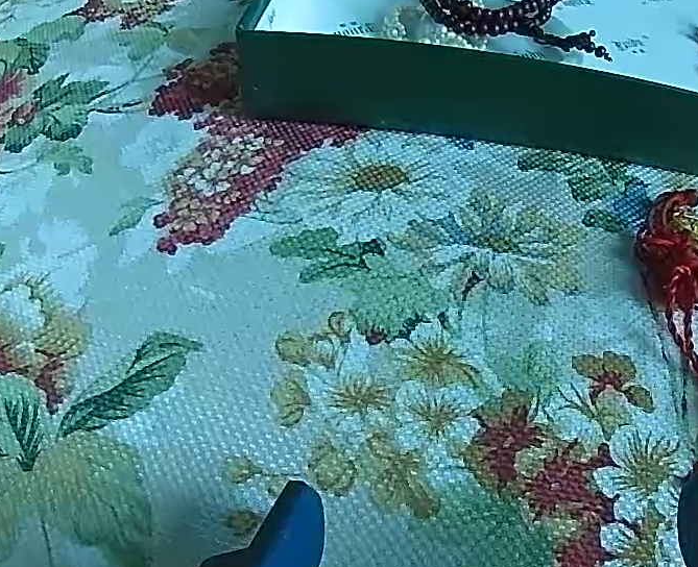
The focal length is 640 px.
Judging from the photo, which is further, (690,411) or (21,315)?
(21,315)

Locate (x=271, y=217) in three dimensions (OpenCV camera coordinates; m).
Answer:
(-0.024, -0.020, 0.192)

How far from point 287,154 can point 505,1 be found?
146 millimetres

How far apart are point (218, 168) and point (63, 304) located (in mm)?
67

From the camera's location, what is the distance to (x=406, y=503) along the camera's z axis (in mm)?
137

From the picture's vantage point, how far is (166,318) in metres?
0.169

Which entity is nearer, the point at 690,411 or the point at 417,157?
the point at 690,411

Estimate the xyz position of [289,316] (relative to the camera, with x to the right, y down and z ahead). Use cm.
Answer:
(-1.6, 0.8, 16.9)

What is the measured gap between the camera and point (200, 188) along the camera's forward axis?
19.9cm

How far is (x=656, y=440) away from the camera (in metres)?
0.144

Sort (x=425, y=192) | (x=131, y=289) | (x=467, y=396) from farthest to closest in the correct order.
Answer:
(x=425, y=192) → (x=131, y=289) → (x=467, y=396)

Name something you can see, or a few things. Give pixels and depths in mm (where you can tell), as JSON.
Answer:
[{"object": "floral worktop", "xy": [98, 298], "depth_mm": 173}, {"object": "green box", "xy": [599, 131], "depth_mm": 201}, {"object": "red braided cord", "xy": [679, 277]}]

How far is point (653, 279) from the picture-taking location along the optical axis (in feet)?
0.575

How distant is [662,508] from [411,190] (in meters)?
0.120

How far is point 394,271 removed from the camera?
0.179 meters

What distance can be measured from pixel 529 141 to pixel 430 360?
9.4 centimetres

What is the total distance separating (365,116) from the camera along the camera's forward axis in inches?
8.38

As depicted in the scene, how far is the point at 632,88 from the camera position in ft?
0.600
